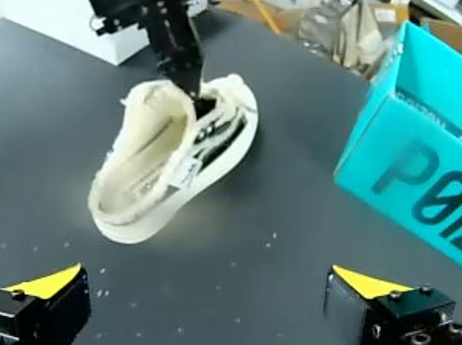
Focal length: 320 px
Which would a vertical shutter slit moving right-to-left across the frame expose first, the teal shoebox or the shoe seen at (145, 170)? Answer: The teal shoebox.
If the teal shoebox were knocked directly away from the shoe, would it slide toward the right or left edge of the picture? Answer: Right.
